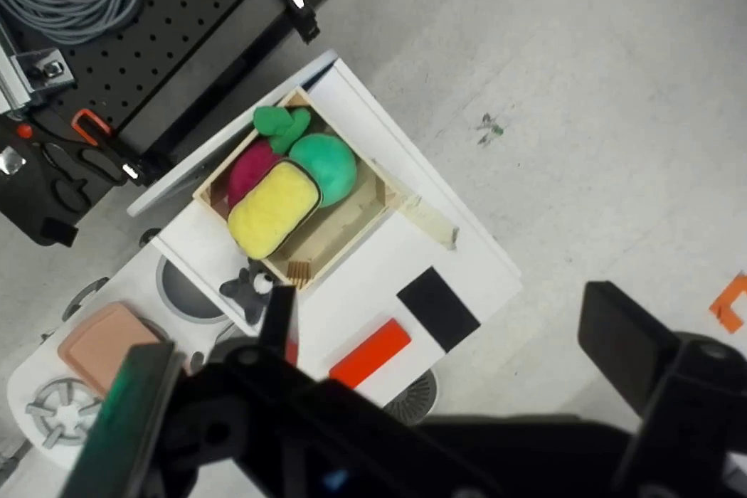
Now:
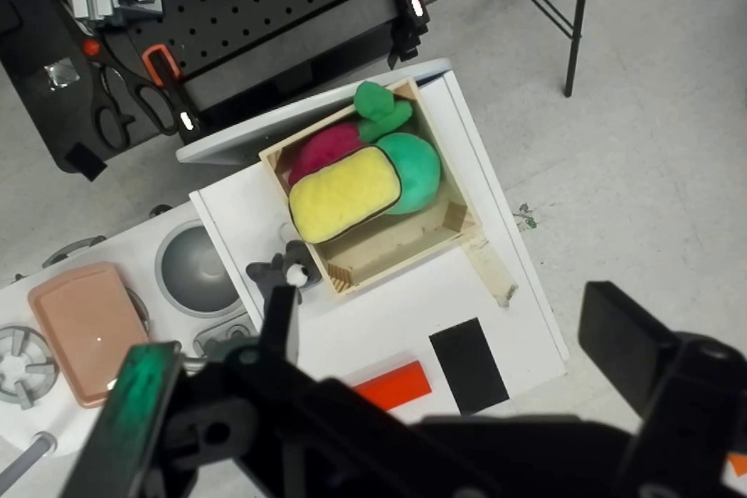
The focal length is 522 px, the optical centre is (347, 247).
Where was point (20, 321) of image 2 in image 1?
[59, 375]
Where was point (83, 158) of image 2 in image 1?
[56, 229]
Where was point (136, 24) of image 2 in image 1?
[56, 97]
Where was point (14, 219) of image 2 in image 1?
[25, 280]
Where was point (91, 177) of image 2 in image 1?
[68, 243]
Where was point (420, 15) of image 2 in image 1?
[302, 6]
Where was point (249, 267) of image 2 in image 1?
[221, 287]
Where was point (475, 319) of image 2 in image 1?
[431, 268]
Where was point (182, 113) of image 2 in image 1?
[124, 165]
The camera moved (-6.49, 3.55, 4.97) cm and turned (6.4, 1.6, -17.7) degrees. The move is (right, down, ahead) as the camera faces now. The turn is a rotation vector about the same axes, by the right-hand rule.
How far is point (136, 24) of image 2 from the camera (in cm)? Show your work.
In image 1: (56, 97)
Lens distortion: small
With the camera's turn undone = (56, 97) rotated by (-6.4, -1.6, 17.7) degrees = (97, 75)
Shift in y = 75 - 24 = 51 px
Pixels from centre = 75 - 247 = -172 px
Depth = (focal length * move down - pixels from centre * move ahead) / shift = (522 * 3.55 - (-172) * 4.97) / 51 = (1853.1 - (-854.84)) / 51 = 2707.94 / 51 = 53.1 cm
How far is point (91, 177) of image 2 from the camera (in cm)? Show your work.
In image 1: (68, 243)
Lens distortion: small
With the camera's turn undone = (68, 243) rotated by (-6.4, -1.6, 17.7) degrees = (56, 213)
Shift in y = 213 - 177 = 36 px
Pixels from centre = 213 - 247 = -34 px
Depth = (focal length * move down - pixels from centre * move ahead) / shift = (522 * 3.55 - (-34) * 4.97) / 36 = (1853.1 - (-168.98)) / 36 = 2022.08 / 36 = 56.2 cm
